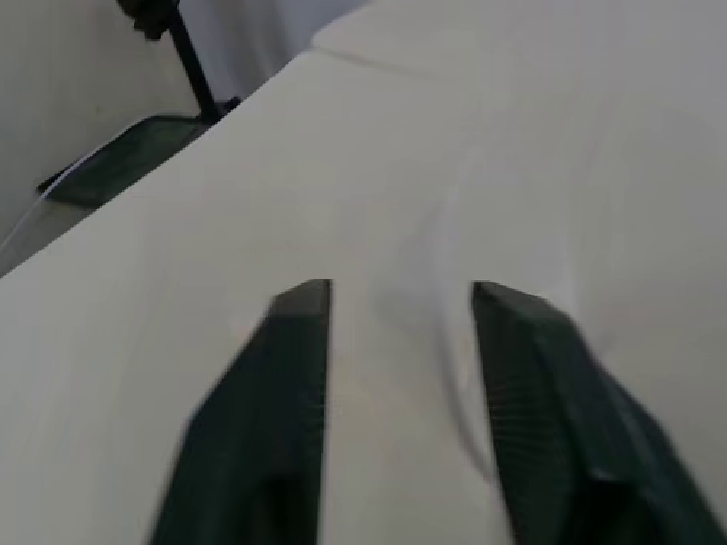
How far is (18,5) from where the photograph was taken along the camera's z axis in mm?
788

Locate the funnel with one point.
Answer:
[442, 241]

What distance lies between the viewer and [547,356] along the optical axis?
70 mm

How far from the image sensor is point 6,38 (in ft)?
2.589

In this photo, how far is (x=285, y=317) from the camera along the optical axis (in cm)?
7.9

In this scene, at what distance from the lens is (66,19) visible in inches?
32.19

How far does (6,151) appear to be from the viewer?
2.673ft

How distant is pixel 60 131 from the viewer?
2.772 ft

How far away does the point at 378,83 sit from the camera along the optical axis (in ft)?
0.833
